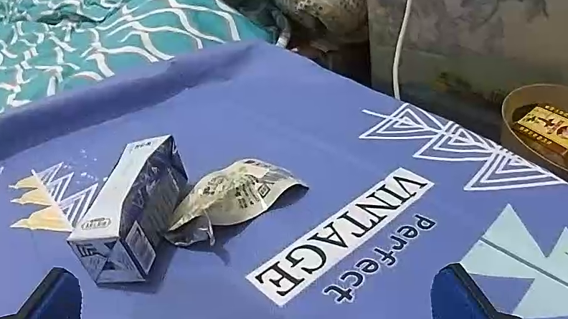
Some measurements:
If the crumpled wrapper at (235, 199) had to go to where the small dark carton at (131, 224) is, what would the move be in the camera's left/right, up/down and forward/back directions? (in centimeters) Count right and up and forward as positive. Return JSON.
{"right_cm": -6.5, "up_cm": -1.1, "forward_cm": -5.8}

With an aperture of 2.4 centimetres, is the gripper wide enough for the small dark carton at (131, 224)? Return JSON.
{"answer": false}

